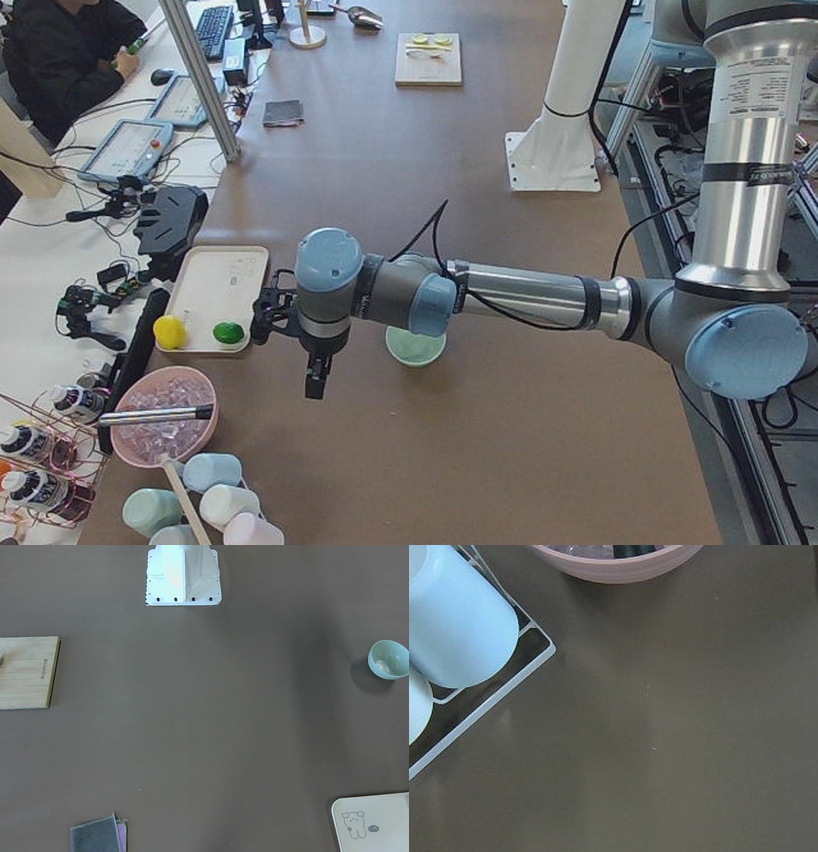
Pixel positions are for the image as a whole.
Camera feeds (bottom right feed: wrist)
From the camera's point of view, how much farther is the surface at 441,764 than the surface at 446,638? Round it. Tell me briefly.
It's 11 centimetres farther away.
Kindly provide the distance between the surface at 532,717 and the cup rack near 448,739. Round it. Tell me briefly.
Just about 7 centimetres.
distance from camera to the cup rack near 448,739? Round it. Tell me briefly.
Looks like 43 centimetres.
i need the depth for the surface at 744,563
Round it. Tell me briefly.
45 centimetres or so.
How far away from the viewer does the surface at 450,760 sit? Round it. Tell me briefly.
The depth is 43 centimetres.
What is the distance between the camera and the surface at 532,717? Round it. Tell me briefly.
43 centimetres.
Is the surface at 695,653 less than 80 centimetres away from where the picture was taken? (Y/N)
Y
